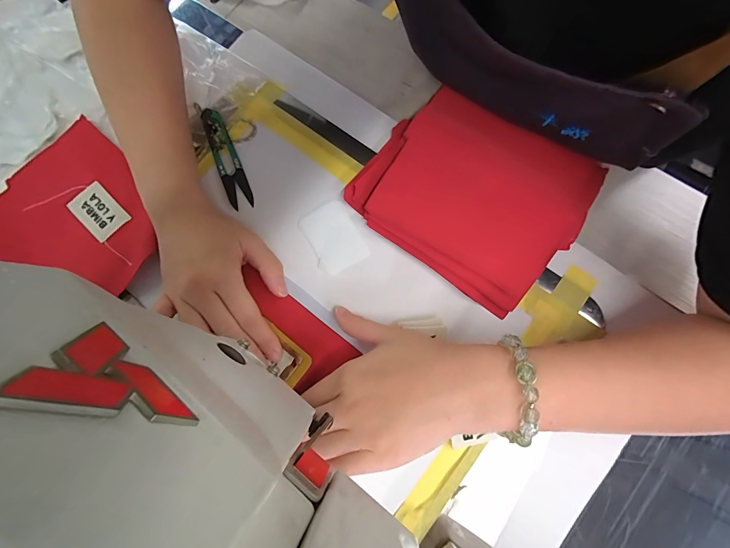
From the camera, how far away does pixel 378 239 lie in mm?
292

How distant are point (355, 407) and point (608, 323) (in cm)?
21.1

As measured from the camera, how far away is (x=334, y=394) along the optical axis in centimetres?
22.2

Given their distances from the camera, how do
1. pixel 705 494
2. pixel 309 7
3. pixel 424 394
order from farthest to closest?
pixel 309 7 → pixel 705 494 → pixel 424 394

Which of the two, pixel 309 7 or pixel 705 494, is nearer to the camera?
pixel 705 494

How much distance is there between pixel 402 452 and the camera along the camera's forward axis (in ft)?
0.672

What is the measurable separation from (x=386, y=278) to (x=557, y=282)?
0.140m

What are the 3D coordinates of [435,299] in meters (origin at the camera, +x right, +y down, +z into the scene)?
(0.059, 0.021, 0.276)

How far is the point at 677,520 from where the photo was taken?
0.231m

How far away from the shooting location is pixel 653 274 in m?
0.296

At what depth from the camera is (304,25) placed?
374 mm

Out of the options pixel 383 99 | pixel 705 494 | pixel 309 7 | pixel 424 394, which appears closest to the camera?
pixel 424 394

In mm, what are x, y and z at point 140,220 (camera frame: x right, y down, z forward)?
(-206, -49, 306)

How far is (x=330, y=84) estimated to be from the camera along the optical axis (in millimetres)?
343

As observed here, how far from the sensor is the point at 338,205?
0.983 feet

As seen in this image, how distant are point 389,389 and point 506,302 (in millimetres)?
121

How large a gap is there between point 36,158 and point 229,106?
17.8 centimetres

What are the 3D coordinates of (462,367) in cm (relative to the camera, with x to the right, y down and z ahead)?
(6.1, 5.8, 20.5)

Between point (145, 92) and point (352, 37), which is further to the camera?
point (352, 37)

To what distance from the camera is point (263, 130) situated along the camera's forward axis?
326mm

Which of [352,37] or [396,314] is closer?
[396,314]

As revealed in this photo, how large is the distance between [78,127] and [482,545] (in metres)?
0.489

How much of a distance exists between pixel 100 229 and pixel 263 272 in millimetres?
168
